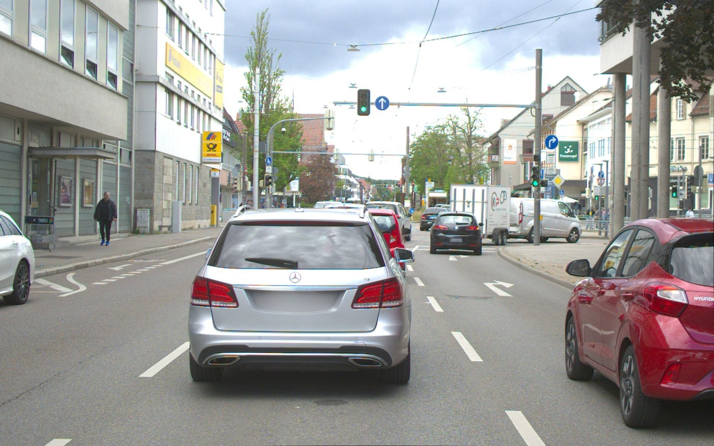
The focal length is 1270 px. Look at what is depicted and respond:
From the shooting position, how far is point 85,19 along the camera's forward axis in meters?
39.0

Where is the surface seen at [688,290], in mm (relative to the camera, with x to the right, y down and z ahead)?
(2162, 465, 8254)

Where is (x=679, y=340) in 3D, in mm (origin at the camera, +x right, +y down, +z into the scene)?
(2085, 777, 8187)

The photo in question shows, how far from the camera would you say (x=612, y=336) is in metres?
9.97

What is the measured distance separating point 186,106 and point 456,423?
166 feet

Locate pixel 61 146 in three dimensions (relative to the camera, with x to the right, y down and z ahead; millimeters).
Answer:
(-8456, -2050, 36765)

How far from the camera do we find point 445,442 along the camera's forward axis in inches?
329

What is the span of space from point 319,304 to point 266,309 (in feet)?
1.32

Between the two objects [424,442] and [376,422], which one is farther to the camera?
[376,422]

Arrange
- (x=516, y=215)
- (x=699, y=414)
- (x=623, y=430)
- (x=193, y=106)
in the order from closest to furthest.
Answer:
(x=699, y=414), (x=623, y=430), (x=516, y=215), (x=193, y=106)

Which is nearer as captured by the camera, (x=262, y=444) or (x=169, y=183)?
(x=262, y=444)

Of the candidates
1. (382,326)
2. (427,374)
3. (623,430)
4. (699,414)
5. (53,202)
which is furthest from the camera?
(53,202)

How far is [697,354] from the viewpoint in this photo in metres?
8.04

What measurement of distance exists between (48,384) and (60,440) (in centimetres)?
247

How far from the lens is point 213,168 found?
225 ft

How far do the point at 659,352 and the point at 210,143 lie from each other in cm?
5976

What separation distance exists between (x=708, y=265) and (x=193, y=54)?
175 ft

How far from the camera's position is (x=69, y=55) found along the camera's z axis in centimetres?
3703

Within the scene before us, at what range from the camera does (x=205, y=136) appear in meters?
65.0

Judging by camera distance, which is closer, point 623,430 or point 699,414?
point 699,414

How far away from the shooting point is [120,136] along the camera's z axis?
1810 inches

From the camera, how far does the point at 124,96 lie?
4428cm

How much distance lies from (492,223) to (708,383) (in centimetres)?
4355
